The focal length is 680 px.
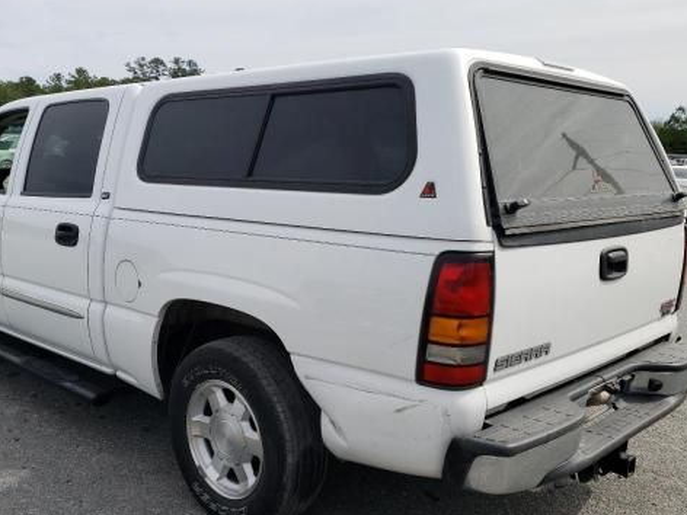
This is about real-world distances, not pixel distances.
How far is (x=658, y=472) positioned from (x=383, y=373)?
6.73 ft

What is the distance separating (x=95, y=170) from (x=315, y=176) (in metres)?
1.49

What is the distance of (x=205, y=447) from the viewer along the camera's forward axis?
3.05m

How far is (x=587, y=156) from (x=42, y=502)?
287 cm

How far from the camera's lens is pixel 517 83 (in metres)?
2.72

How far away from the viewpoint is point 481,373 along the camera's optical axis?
2.32 m

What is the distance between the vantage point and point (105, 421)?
398 cm

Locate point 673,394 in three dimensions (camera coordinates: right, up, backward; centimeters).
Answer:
(147, -62, -317)

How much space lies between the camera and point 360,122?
101 inches

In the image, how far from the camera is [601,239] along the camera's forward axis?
9.04 ft

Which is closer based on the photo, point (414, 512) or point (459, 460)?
point (459, 460)

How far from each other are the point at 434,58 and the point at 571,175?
82 cm

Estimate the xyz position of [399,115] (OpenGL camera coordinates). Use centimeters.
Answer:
(20, 51, -246)

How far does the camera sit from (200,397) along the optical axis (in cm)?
301

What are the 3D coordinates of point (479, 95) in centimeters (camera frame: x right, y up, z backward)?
(48, 57, -246)

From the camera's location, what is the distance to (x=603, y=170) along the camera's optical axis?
3067 millimetres

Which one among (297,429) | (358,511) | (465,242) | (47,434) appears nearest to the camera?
(465,242)

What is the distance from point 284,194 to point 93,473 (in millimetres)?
1805

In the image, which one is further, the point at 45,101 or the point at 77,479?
the point at 45,101

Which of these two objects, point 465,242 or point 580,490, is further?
point 580,490

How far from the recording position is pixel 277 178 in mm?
2757

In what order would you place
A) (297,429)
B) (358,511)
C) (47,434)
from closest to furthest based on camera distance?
(297,429) → (358,511) → (47,434)

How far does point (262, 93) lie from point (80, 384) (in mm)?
1852
